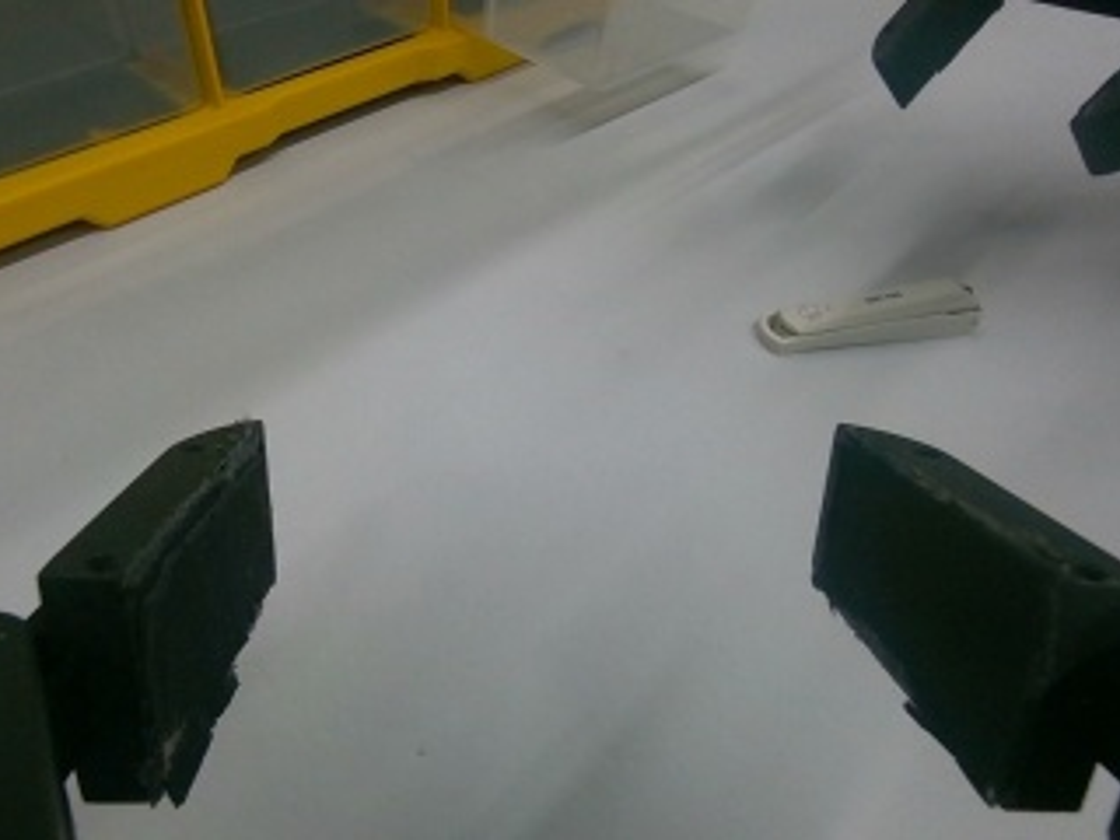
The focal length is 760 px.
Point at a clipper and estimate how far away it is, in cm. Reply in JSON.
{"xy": [869, 316], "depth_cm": 23.7}
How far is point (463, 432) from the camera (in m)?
0.215
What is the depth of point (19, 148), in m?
0.260
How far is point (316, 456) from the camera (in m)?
0.209
